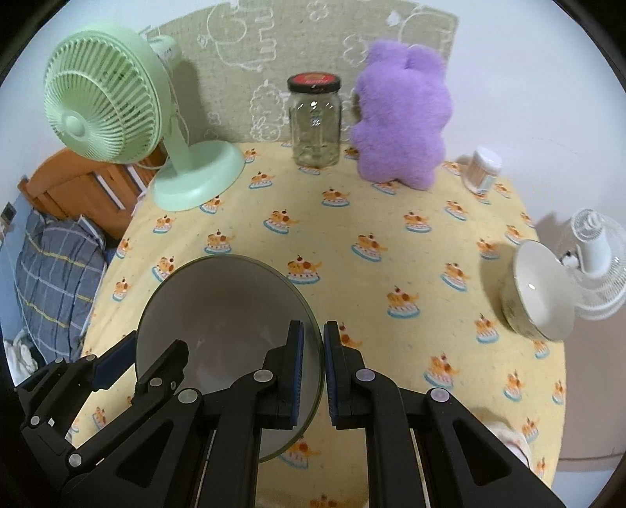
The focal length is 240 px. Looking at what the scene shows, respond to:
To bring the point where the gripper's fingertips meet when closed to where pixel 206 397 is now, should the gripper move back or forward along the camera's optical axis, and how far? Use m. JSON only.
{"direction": "back", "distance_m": 0.059}

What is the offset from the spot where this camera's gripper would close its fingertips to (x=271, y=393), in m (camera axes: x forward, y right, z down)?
(-0.055, -0.015, 0.007)

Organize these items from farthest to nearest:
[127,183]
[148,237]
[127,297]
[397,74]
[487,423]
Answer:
[127,183] → [148,237] → [127,297] → [397,74] → [487,423]

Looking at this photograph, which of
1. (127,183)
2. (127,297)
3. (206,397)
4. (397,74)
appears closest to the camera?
(206,397)

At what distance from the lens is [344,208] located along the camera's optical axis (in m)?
0.312

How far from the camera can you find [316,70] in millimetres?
280

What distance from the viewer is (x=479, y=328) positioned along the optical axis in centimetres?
22.6

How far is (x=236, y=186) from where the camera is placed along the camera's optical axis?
342 mm

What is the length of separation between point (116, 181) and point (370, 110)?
2.100 ft

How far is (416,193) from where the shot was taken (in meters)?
0.326

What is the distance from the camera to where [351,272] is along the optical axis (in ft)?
0.875

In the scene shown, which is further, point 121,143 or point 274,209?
point 274,209

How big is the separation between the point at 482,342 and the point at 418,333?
87 mm

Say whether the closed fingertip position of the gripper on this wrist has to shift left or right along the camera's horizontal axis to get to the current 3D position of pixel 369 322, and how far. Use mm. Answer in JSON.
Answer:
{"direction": "right", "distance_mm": 59}

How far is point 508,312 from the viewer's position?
199mm

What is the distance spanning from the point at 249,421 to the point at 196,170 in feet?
1.268

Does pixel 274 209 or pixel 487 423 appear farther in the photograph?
pixel 274 209

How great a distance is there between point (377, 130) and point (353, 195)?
99 mm

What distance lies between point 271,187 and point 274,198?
0.079ft

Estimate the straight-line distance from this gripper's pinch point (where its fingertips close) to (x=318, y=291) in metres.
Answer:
0.128

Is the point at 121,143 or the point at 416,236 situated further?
the point at 416,236

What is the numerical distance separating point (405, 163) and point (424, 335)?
0.220 metres

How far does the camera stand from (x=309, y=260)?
276 mm

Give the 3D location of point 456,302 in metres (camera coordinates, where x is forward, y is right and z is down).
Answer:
(0.243, 0.170, 0.040)

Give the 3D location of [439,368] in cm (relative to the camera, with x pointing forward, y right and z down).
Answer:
(20.9, 13.4, 10.5)

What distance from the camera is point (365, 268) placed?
0.881ft

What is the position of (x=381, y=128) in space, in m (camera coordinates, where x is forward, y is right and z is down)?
(0.270, 0.092, -0.184)
